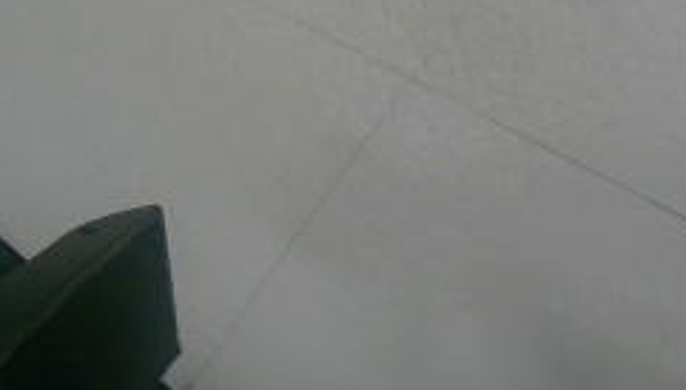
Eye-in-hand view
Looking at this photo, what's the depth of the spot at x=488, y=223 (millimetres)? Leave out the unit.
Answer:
161
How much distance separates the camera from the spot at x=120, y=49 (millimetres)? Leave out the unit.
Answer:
221
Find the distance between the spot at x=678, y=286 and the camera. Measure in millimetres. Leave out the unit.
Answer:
141
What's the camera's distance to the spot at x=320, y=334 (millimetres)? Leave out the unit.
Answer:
165
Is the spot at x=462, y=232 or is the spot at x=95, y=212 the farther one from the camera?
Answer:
spot at x=95, y=212
